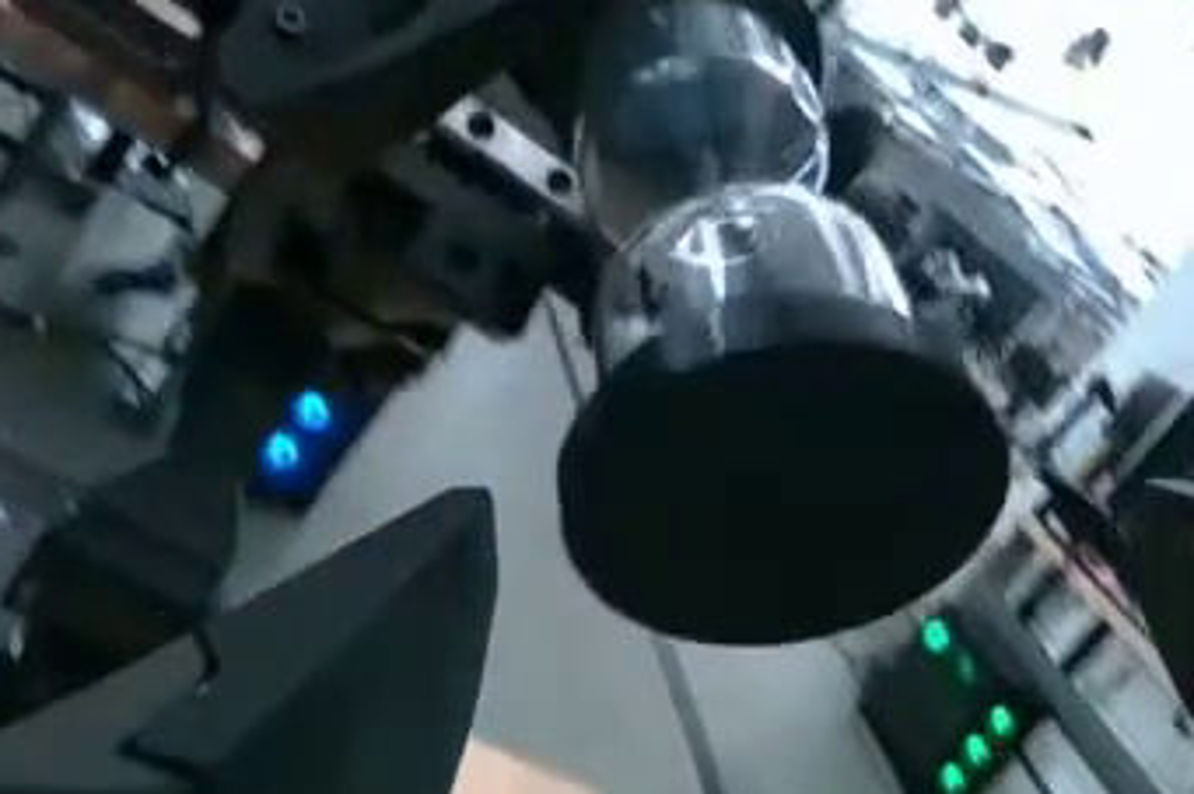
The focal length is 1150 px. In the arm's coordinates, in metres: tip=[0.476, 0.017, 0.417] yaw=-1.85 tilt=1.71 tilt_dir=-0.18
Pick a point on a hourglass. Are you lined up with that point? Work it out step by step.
Hourglass: at (733, 278)
Going straight down, the gripper lands at: (830, 540)
Gap right in the image ≈ -0.022 m
Gap up in the image ≈ 0.010 m
Image right, in the arm's axes = (cos(yaw), sin(yaw)) = (cos(-1.85), sin(-1.85)) = (-0.276, -0.961)
Image up, in the arm's axes = (-sin(yaw), cos(yaw)) = (0.961, -0.276)
Move = gap right × image right + gap up × image up = -0.022 × (-0.276, -0.961) + 0.010 × (0.961, -0.276) = (0.016, 0.018) m
Goal = tip + move = (0.476, 0.017) + (0.016, 0.018) = (0.492, 0.035) m
Length of the move = √(0.016² + 0.018²) = 0.024 m
Lined up (within 0.02 m)? 0.024 ≥ 0.02, so no
